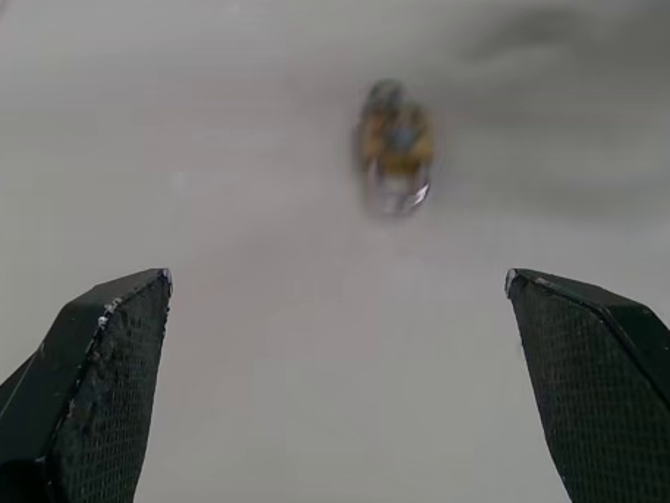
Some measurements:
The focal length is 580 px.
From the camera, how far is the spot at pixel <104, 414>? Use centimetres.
6.7

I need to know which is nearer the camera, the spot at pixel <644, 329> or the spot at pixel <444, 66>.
spot at pixel <644, 329>

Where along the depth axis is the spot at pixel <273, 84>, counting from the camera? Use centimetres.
20.8

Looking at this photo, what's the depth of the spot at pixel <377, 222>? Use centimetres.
18.3

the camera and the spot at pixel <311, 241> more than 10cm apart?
yes

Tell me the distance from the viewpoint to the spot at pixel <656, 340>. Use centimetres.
7.4

